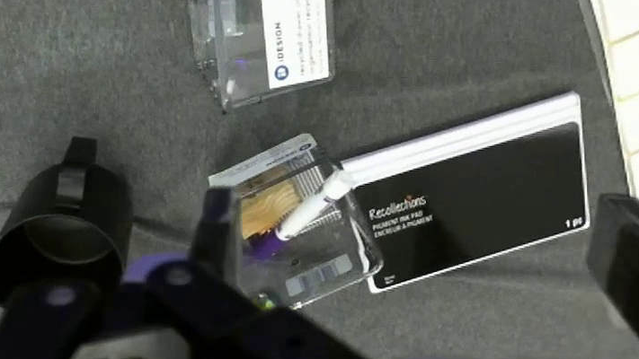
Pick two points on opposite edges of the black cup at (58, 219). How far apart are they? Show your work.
True size ≈ 8.7 cm
Edges: (5, 225), (131, 212)
Apparent size = √((131 - 5)² + (225 - 212)²) = 127 px
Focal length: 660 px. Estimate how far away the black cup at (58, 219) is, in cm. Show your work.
Distance from the camera = focal length × true size / apparent size = 660 × 8.7 / 127 = 45.2 cm
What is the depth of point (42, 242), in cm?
49.0
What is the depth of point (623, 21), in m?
0.517
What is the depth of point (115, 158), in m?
0.510
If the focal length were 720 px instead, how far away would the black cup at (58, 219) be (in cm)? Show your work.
Distance from the camera = focal length × true size / apparent size = 720 × 8.7 / 127 = 49.3 cm
